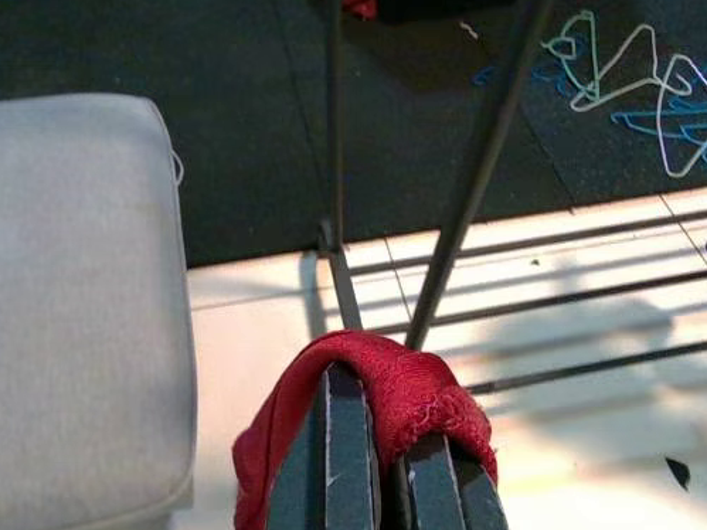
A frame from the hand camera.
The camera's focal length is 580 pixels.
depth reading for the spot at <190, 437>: 52 cm.
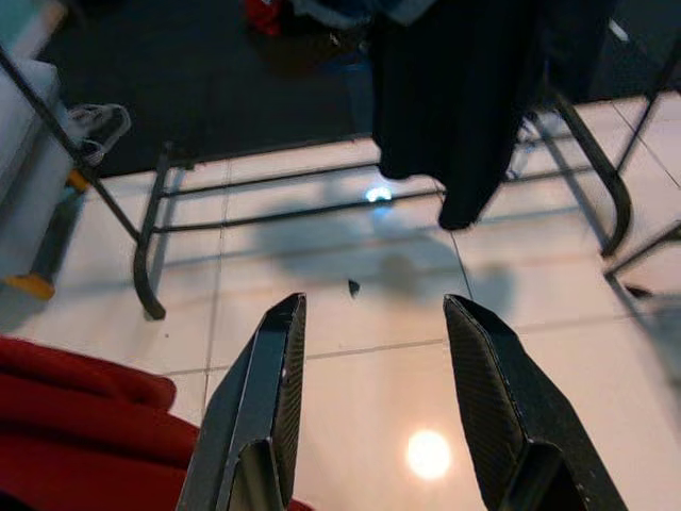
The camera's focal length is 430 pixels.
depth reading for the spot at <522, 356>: 8 cm.
